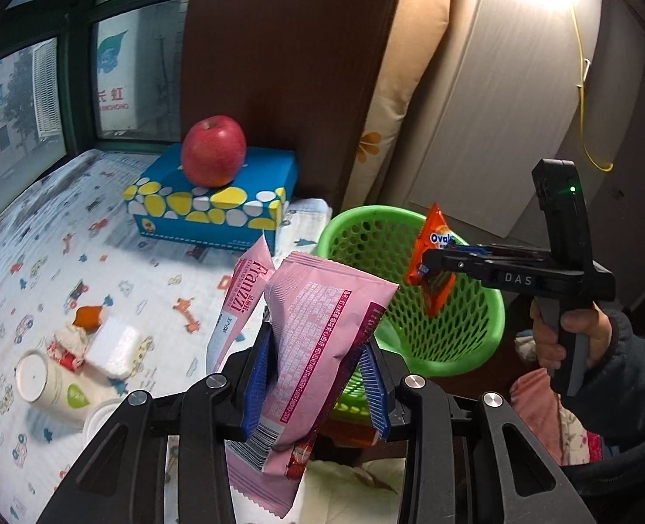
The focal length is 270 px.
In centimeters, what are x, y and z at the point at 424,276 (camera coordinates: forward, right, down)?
(24.4, 9.8, 1.4)

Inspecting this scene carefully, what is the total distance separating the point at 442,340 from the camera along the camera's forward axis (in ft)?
1.336

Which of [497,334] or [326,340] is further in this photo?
[497,334]

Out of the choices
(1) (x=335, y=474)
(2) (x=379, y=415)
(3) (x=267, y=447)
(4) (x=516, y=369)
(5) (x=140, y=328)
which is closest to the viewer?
(2) (x=379, y=415)

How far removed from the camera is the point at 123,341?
8.54 inches

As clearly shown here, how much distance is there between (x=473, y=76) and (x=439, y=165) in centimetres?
25.2

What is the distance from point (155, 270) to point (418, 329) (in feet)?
1.505

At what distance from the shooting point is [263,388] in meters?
0.093

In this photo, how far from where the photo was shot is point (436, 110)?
21.33 inches

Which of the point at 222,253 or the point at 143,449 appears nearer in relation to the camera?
the point at 143,449

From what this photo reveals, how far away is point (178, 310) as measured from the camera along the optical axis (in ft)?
0.918

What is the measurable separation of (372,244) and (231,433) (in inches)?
15.78

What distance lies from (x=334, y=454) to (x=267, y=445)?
0.636 metres

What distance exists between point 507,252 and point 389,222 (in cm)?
21.7

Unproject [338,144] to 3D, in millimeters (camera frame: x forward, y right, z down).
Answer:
(393, 26, -183)

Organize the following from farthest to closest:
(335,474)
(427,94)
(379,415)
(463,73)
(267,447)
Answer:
(427,94), (463,73), (335,474), (267,447), (379,415)

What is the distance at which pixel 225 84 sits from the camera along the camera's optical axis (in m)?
0.329

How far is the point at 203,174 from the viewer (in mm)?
276

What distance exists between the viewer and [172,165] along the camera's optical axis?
13.26 inches

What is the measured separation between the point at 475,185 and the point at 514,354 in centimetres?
58.4

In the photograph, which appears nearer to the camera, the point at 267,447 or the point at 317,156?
the point at 267,447

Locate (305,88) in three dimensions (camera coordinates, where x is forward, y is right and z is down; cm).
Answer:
(33.2, -2.4, -25.2)

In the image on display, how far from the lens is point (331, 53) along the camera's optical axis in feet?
0.954
